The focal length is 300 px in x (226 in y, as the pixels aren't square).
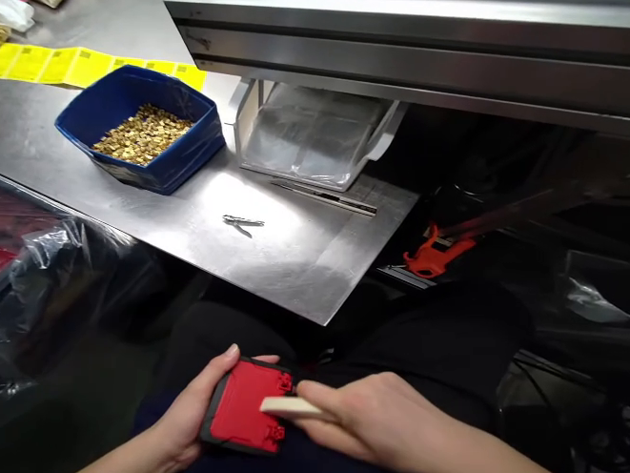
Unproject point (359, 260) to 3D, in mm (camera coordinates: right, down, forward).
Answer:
(59, 44, 424)

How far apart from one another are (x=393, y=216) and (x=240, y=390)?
0.350m

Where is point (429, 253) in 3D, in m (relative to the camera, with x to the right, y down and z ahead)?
(0.182, 0.038, 0.521)

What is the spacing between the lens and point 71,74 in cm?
44.6

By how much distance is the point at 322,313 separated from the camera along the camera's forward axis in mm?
393

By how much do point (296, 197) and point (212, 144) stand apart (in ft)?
0.505

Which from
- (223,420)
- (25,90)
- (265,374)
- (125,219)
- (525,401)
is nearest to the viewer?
(223,420)

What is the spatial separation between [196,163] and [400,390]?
1.376ft

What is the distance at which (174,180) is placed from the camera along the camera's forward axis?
394 mm

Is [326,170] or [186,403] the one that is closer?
[186,403]

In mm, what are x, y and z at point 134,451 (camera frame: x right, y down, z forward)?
(-156, 248, 226)

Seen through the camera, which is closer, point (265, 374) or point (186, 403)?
point (186, 403)

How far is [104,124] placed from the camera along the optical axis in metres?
0.407

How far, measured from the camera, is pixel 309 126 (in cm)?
46.8

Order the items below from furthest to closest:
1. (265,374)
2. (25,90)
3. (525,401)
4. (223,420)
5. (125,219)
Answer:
1. (525,401)
2. (25,90)
3. (125,219)
4. (265,374)
5. (223,420)

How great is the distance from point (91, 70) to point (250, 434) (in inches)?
26.96

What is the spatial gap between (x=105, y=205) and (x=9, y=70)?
0.357m

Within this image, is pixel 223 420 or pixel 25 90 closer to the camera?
pixel 223 420

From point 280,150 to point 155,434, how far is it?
0.463 m

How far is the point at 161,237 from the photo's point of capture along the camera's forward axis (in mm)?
384

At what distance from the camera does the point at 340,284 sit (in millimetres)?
407

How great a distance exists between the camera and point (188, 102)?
1.336ft

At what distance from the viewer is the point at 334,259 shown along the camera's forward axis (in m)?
0.419
